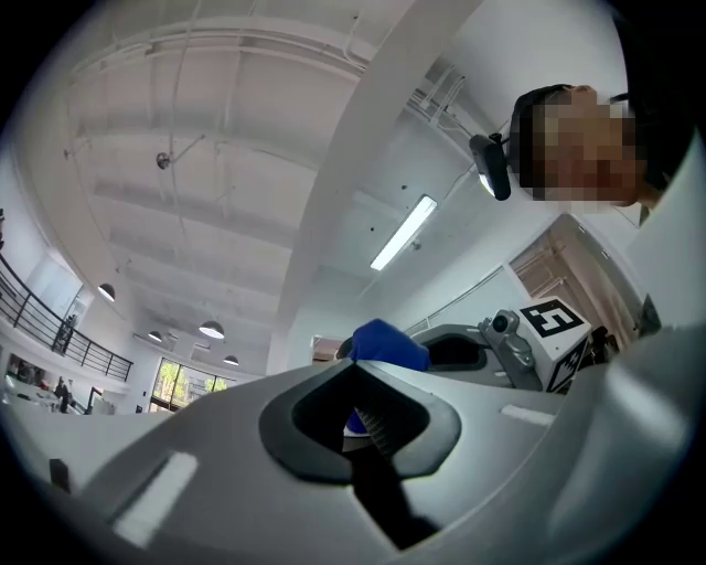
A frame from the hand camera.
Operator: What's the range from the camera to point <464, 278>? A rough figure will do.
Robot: about 2.1 meters
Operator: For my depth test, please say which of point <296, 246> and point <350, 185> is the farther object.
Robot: point <296, 246>
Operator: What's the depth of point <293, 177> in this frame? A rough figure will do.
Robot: about 2.0 meters
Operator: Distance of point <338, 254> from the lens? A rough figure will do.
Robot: about 3.3 meters
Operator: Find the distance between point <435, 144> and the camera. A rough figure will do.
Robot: about 1.7 meters
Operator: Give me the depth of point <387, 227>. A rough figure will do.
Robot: about 2.8 meters
